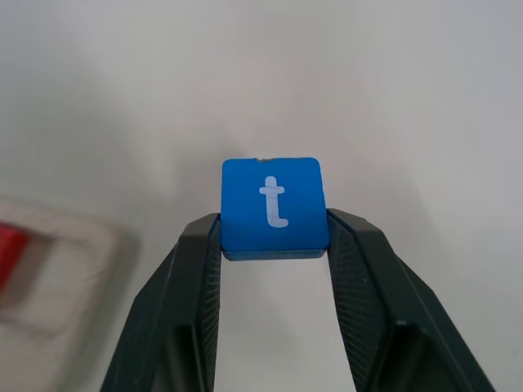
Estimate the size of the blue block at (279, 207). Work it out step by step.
Physical span ≈ 3.1 cm
Edge pixels: (221, 209), (325, 207)
Span in the image = √((325 − 221)² + (209 − 207)²) = 104 px
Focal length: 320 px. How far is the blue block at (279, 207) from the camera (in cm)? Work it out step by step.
Depth = focal length × physical span ÷ span in the image = 320 × 3.1 ÷ 104 = 9.5 cm
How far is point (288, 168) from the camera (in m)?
0.10
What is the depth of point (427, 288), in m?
0.06
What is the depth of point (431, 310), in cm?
6.1
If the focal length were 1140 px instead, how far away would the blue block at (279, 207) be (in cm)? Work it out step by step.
Depth = focal length × physical span ÷ span in the image = 1140 × 3.1 ÷ 104 = 34.0 cm
